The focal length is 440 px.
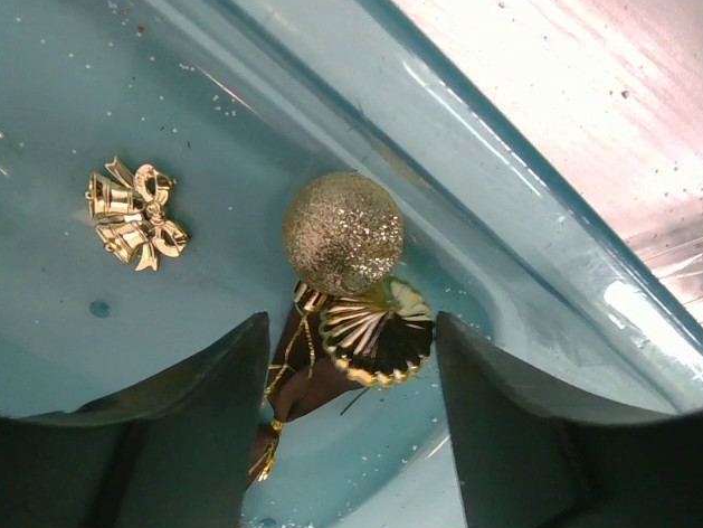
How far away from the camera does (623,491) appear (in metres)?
0.048

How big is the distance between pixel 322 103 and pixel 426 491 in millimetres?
187

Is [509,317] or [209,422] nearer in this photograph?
[209,422]

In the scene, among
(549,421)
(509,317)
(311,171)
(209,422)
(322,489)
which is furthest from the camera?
(322,489)

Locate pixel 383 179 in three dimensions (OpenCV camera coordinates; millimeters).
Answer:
(11, -29, 150)

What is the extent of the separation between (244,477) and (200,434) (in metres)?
0.037

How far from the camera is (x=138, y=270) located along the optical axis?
0.157 m

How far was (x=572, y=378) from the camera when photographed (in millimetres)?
192

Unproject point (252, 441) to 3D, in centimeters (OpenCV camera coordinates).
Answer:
(-2.8, 4.9, 12.0)

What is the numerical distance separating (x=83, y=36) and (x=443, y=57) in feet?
0.351

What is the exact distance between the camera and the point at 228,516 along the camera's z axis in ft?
0.318

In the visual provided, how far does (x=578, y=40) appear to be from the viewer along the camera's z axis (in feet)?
0.448

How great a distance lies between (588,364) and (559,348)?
1.8 cm

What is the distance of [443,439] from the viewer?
0.200 meters

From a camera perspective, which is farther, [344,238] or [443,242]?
[443,242]

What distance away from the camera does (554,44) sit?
13.7 cm

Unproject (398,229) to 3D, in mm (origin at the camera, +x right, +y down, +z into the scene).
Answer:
(14, -10, 132)

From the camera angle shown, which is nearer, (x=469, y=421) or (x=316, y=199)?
(x=469, y=421)

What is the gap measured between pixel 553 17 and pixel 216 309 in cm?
15.0

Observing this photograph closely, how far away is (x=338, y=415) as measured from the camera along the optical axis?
19.0 cm

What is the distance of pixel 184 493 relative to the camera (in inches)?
2.89

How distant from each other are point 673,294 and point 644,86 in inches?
3.39

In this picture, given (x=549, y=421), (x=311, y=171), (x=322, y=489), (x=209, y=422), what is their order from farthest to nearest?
(x=322, y=489) → (x=311, y=171) → (x=209, y=422) → (x=549, y=421)
